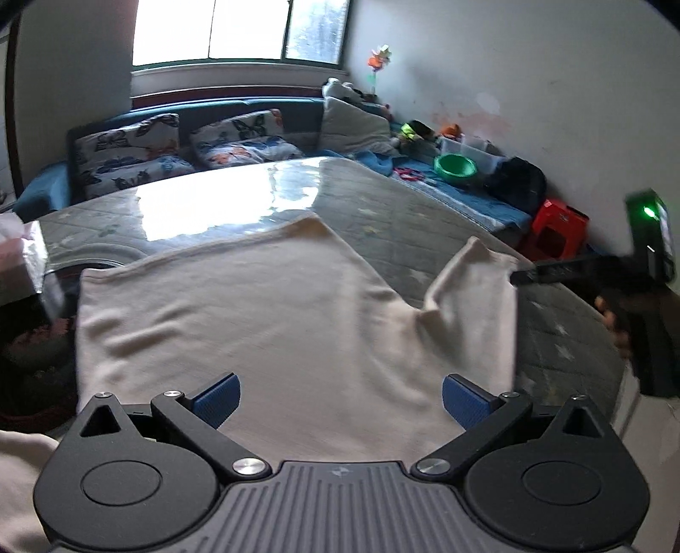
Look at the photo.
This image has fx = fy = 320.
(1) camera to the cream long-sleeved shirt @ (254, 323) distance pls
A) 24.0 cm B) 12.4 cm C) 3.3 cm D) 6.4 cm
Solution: A
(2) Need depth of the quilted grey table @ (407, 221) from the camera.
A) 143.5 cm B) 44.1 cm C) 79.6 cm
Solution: B
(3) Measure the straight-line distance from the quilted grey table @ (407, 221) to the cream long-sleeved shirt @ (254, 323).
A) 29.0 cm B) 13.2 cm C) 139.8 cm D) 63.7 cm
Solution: A
